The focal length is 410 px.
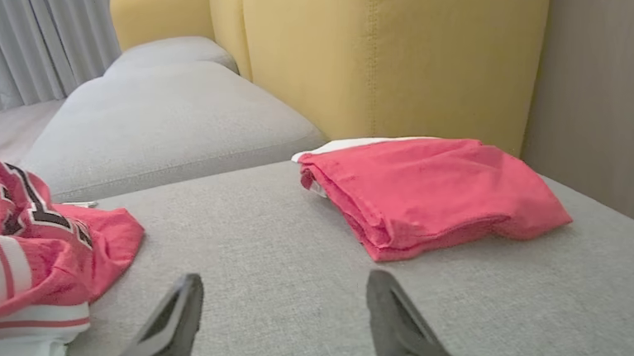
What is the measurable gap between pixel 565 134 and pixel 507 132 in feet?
0.270

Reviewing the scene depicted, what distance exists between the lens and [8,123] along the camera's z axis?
8.516 ft

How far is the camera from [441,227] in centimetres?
28.0

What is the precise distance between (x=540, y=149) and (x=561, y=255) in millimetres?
495

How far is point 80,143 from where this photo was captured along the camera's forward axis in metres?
0.681

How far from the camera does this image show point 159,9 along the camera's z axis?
8.294ft

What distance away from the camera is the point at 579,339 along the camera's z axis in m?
0.215

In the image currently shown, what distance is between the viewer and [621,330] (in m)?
0.220

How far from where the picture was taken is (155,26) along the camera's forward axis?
2559 millimetres

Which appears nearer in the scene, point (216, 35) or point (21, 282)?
point (21, 282)

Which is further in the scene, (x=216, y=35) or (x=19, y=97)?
(x=19, y=97)

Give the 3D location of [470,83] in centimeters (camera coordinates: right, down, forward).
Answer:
(22.6, -13.6, 66.1)

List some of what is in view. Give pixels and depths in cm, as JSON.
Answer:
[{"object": "yellow backrest", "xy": [395, 29], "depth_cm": 60.5}]

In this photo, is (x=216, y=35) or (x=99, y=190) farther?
(x=216, y=35)

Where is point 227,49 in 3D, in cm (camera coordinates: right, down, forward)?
(-42.2, -59.5, 201.4)

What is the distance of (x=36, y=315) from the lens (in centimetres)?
19.7

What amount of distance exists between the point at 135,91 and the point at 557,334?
1.013m

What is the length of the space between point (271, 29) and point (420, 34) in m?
0.608
